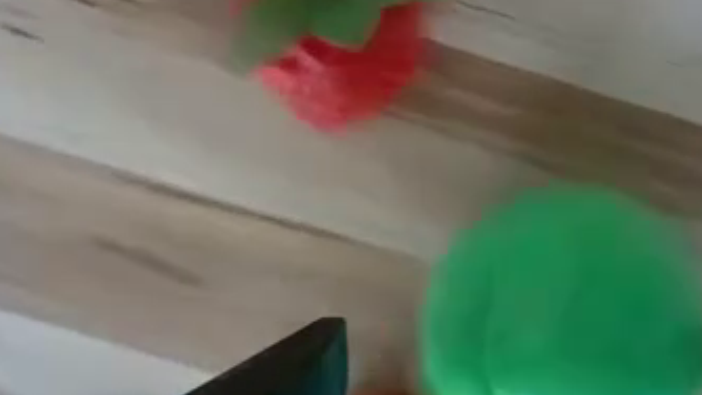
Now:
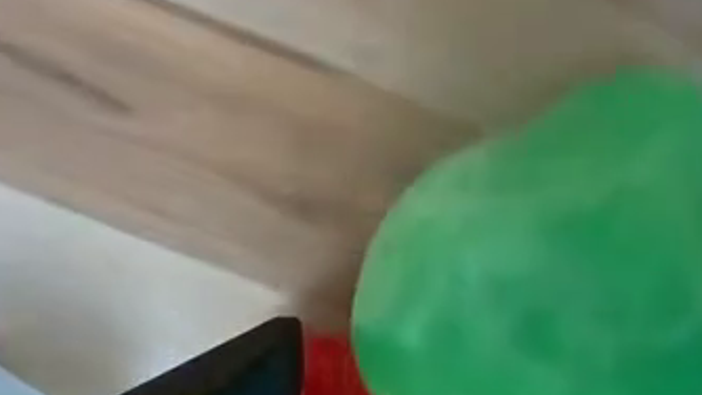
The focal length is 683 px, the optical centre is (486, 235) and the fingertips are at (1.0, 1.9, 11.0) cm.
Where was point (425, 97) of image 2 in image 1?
[422, 252]
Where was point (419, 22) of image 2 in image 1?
[412, 201]
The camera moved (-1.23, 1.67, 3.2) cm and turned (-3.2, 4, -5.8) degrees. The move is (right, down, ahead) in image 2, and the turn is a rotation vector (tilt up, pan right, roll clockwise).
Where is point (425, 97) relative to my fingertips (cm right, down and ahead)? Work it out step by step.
In image 1: (422, 252)
Lens distortion: small
Corrected for the turn = (422, 252) rotated by (3.2, -4, 5.8) degrees = (374, 205)
Shift in y = 205 - 97 = 108 px
Pixels from centre = 205 - 235 = -30 px
Depth = (focal length · move down - pixels from centre · move ahead) / shift = (683 · 1.67 - (-30) · 3.2) / 108 = (1140.61 - (-96)) / 108 = 1236.61 / 108 = 11.5 cm
Right of the camera = (x - centre x) · depth / focal length = (425 - 486) · 11.5 / 683 = -1.0 cm
Down from the camera = (y - centre y) · depth / focal length = (97 - 235) · 11.5 / 683 = -2.3 cm
From the fingertips = (right, down, depth) - fingertips = (-1.0, -2.3, 11.5) - (1.0, 1.9, 11.0) = (-2.0, -4.2, 0.5) cm
If I closed now, would that point be between the fingertips? no
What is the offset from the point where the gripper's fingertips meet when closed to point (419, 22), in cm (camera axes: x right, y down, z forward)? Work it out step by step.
In image 1: (412, 201)
Lens distortion: small
Corrected for the turn = (412, 201) rotated by (3.2, -4, 5.8) degrees = (369, 152)
Shift in y = 152 - 22 = 130 px
Pixels from centre = 152 - 235 = -83 px
Depth = (focal length · move down - pixels from centre · move ahead) / shift = (683 · 1.67 - (-83) · 3.2) / 130 = (1140.61 - (-265.6)) / 130 = 1406.21 / 130 = 10.8 cm
Right of the camera = (x - centre x) · depth / focal length = (419 - 486) · 10.8 / 683 = -1.1 cm
Down from the camera = (y - centre y) · depth / focal length = (22 - 235) · 10.8 / 683 = -3.4 cm
From the fingertips = (right, down, depth) - fingertips = (-1.1, -3.4, 10.8) - (1.0, 1.9, 11.0) = (-2.1, -5.3, -0.2) cm
If I closed now, would that point be between the fingertips? no
